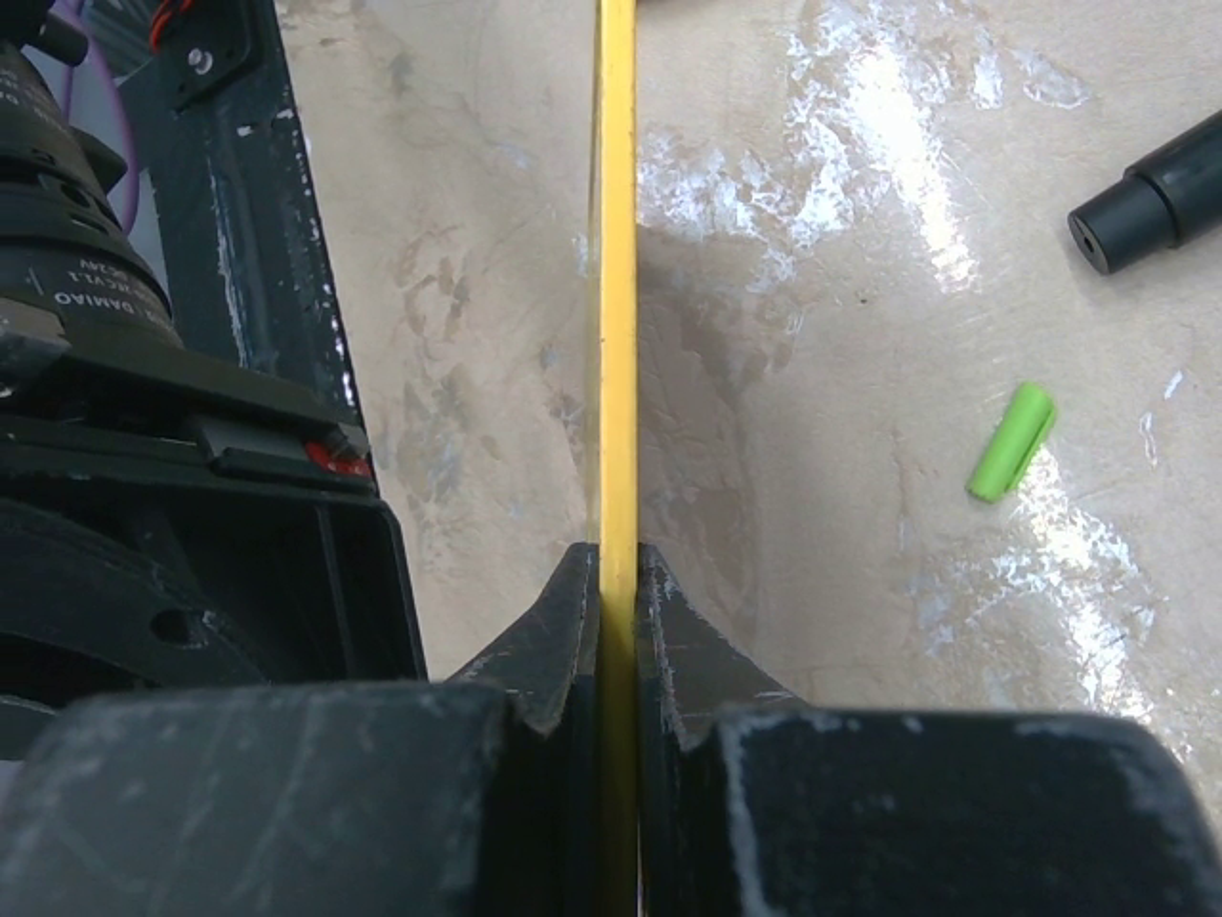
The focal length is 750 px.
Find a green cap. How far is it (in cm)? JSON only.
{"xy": [1011, 442], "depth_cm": 25.6}
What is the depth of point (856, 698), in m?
0.277
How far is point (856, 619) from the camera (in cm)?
27.9
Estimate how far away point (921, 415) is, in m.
0.276
